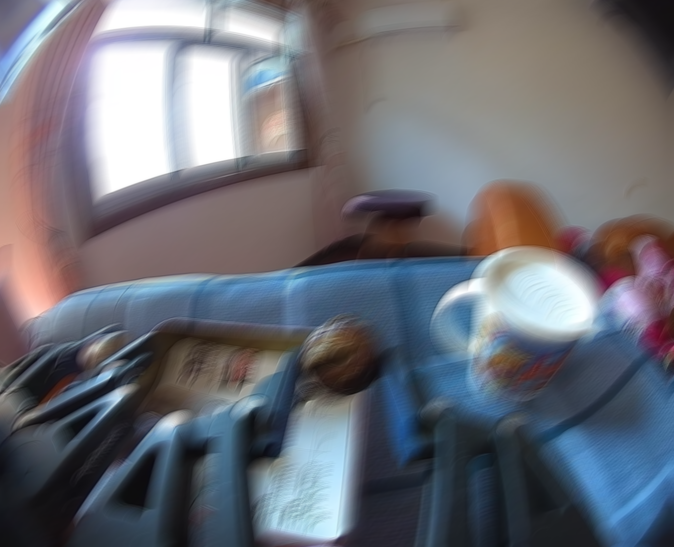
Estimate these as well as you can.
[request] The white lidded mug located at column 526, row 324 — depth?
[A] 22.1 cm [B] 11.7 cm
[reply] B
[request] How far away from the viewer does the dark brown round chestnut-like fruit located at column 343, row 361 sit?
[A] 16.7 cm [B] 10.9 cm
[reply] B
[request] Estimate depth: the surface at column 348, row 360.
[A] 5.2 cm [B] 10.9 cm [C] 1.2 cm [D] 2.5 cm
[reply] B
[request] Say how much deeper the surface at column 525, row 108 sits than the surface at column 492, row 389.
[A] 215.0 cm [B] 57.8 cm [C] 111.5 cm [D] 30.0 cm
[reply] C
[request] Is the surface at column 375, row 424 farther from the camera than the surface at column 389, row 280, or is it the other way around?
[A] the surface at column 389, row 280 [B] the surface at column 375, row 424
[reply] A
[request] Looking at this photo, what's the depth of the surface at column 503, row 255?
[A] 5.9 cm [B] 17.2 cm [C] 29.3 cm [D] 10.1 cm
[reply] B
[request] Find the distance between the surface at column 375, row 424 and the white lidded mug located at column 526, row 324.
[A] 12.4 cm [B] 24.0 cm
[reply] A
